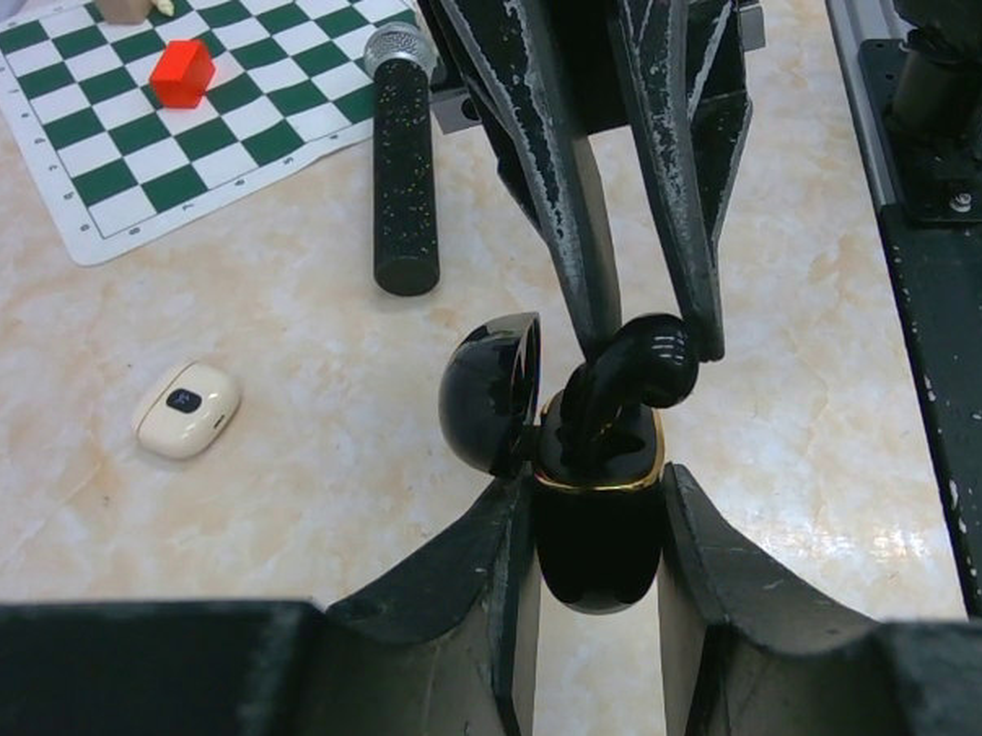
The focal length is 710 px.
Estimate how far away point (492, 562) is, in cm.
9.1
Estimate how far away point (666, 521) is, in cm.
11.1
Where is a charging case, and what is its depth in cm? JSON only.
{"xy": [596, 544], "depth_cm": 11.3}
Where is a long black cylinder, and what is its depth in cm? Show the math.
Pixel: (404, 179)
Edges: (374, 160), (432, 157)
Size in the image = √((432 - 374)² + (160 - 157)²) = 58 px
Physical size ≈ 3.8 cm
Distance = focal length · physical size / size in the image = 710 · 3.8 / 58 = 46.5 cm
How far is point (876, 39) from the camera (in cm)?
55.2
